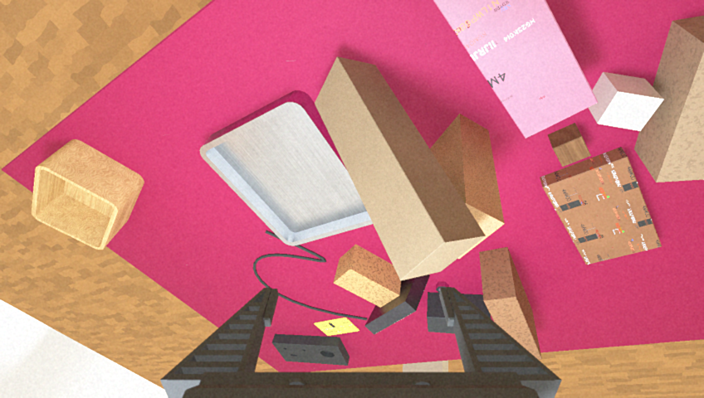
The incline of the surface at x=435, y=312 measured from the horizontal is 90 deg.
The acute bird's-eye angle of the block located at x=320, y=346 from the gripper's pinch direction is 13 deg.
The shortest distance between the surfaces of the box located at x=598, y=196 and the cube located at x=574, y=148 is 0.026 m.
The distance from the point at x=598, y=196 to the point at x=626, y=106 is 0.133 m.
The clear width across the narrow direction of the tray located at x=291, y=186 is 0.155 m.
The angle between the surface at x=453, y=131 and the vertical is 0 deg.
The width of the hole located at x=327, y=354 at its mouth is 0.033 m.
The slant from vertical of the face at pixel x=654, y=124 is 0 deg.
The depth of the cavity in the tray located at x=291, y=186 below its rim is 0.021 m.
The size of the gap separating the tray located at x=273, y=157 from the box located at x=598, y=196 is 0.206 m.
